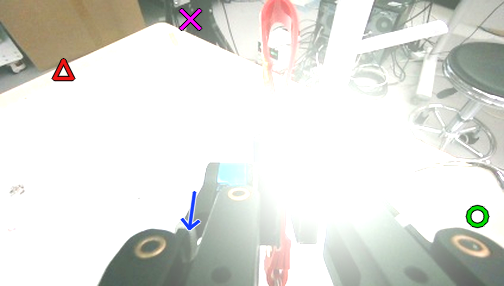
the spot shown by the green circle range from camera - 23 cm
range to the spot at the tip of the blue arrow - 7 cm
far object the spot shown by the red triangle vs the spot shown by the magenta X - the spot shown by the magenta X
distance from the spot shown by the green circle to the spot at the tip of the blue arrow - 27 cm
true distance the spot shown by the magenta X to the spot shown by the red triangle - 104 cm
